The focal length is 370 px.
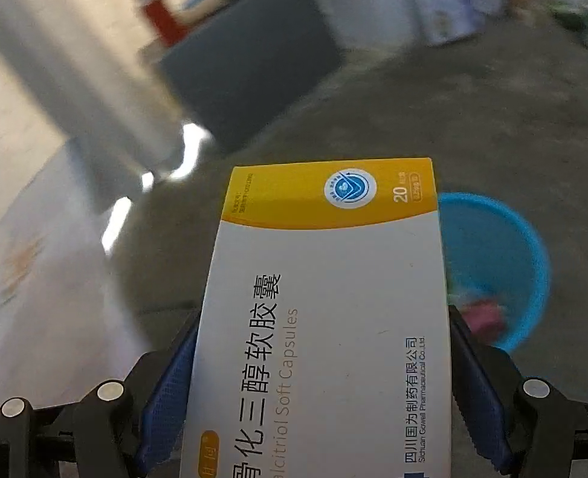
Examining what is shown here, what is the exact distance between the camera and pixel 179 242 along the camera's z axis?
0.973m

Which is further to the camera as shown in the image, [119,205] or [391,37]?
[119,205]

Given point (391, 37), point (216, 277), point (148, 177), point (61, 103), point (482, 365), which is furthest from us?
point (148, 177)

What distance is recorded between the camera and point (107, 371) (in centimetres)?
21.3

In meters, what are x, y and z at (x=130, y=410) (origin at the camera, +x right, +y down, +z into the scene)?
(-0.036, 0.038, 0.070)

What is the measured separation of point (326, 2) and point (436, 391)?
1.353 meters

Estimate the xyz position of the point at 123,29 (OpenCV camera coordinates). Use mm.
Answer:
(-561, -654, 963)

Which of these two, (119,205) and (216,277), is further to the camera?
(119,205)

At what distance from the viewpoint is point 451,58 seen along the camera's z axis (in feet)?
3.193

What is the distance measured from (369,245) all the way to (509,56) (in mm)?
1129

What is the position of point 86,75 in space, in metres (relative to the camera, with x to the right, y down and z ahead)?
(-0.628, -0.468, 0.903)

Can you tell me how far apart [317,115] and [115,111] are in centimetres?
63.2

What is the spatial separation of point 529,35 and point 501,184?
2.229 feet

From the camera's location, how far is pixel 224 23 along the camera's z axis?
89.4cm

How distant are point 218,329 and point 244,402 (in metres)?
0.022

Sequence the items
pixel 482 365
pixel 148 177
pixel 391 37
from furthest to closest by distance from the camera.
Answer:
1. pixel 148 177
2. pixel 391 37
3. pixel 482 365

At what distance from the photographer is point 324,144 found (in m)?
0.967

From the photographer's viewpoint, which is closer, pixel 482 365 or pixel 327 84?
pixel 482 365

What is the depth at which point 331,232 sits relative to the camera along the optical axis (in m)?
0.105

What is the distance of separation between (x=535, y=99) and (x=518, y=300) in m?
0.621

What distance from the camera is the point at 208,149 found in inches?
46.75

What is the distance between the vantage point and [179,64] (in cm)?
89.9

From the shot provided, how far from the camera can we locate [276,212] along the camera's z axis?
0.113m
